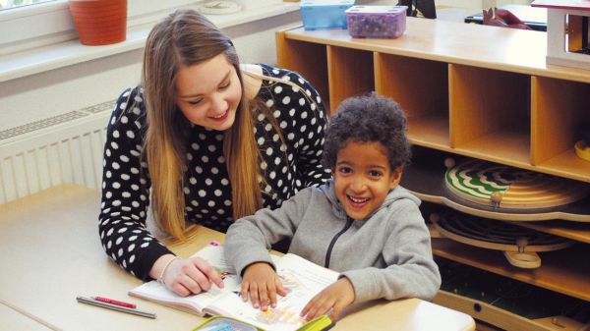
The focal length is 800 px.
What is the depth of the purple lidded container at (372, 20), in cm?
228.1
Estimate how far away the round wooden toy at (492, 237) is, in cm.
212.5
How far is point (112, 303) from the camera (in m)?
1.478
